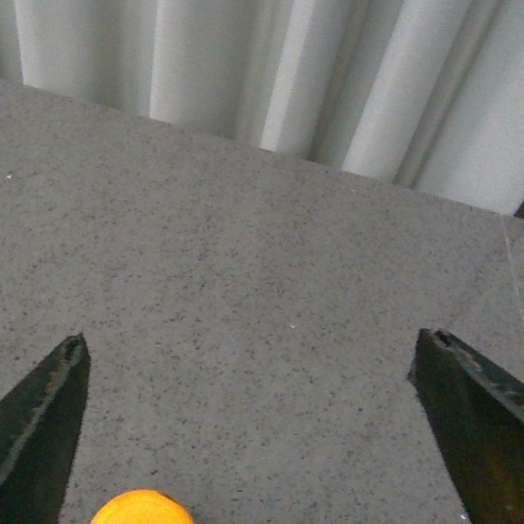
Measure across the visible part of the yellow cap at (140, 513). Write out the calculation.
Physical size ≈ 3.2 cm
Endpoints: (96, 513), (190, 513)
Size in the image = 190 − 96 = 94 px
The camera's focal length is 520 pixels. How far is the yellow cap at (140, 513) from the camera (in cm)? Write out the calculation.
Distance from the camera = focal length × physical size / size in the image = 520 × 3.2 / 94 = 17.7 cm
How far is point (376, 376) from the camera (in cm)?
31.6
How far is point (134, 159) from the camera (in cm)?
45.7
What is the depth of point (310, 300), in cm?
35.7
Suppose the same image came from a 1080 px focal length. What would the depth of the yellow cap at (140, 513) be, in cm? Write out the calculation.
Distance from the camera = focal length × physical size / size in the image = 1080 × 3.2 / 94 = 36.8 cm
